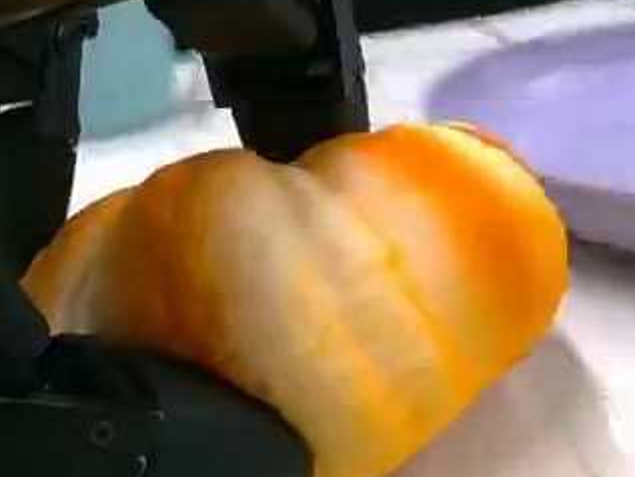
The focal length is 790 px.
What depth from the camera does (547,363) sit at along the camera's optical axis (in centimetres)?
17.9

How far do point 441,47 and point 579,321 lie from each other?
1.068 ft

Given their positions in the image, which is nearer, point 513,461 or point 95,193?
point 513,461

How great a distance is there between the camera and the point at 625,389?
16.9 centimetres

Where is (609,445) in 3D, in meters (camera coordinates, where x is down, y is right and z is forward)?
(0.038, 0.053, 0.154)

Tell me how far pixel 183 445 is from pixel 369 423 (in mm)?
32

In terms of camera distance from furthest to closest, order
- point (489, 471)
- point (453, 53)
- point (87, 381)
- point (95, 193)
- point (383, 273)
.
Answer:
point (453, 53), point (95, 193), point (489, 471), point (383, 273), point (87, 381)

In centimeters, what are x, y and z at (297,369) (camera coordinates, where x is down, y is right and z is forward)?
(1.9, -0.3, 11.5)

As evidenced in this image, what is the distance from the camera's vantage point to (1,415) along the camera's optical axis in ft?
0.280

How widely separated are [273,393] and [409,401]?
0.074ft

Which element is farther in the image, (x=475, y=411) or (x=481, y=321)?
(x=475, y=411)

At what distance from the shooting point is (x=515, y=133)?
293mm

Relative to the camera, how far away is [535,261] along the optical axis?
0.142m

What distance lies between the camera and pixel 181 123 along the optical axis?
1.287 ft

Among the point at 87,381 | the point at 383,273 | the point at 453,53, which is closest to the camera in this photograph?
the point at 87,381

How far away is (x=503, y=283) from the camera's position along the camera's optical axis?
0.137 metres

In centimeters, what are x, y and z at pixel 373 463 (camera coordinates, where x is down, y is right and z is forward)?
(3.4, 0.8, 12.5)

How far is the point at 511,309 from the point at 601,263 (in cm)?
8.8

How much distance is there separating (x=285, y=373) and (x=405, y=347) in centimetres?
2.0

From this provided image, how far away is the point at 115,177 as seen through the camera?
1.068 feet

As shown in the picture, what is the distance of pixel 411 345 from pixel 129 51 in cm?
29.1

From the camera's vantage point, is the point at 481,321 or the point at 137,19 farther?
the point at 137,19

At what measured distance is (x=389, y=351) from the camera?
4.80 inches
